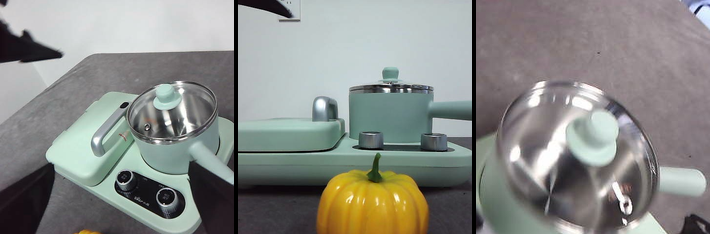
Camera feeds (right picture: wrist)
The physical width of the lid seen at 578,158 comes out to 15 cm.
